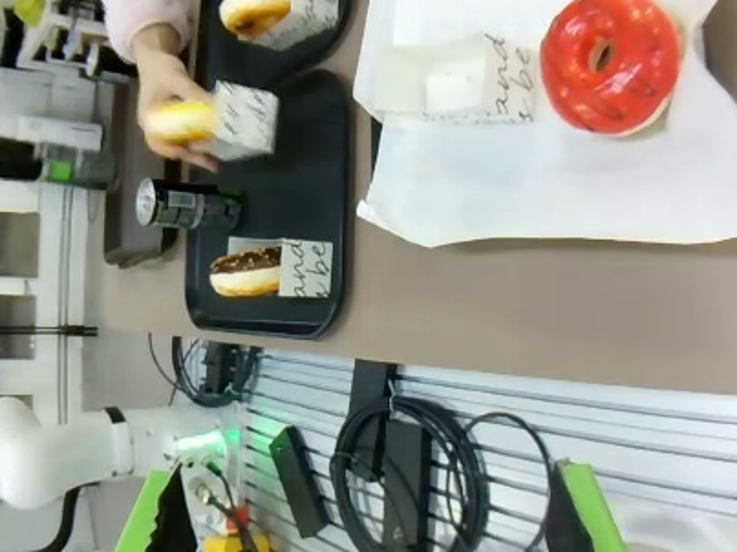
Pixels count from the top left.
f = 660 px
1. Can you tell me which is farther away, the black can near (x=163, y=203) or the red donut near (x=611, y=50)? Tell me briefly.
The black can, I'd say.
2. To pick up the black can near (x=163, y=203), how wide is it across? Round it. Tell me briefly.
Around 0.05m, I'd say.
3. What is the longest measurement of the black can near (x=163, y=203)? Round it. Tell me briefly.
I'd guess 0.12m.
